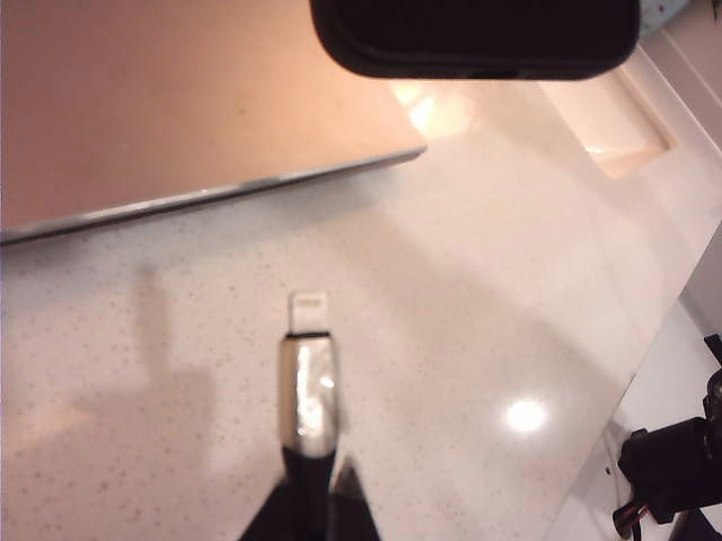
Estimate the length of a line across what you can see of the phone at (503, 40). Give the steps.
Physical size ≈ 7.4 cm
Edge pixels: (319, 40), (636, 40)
Size in the image = 636 - 319 = 317 px
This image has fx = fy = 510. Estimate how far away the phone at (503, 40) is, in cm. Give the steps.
Depth = focal length · physical size / size in the image = 510 · 7.4 / 317 = 11.9 cm
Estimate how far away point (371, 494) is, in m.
0.198
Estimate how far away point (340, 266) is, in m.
0.247
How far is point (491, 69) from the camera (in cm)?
11.3
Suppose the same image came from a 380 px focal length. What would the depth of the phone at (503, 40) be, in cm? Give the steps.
Depth = focal length · physical size / size in the image = 380 · 7.4 / 317 = 8.9 cm
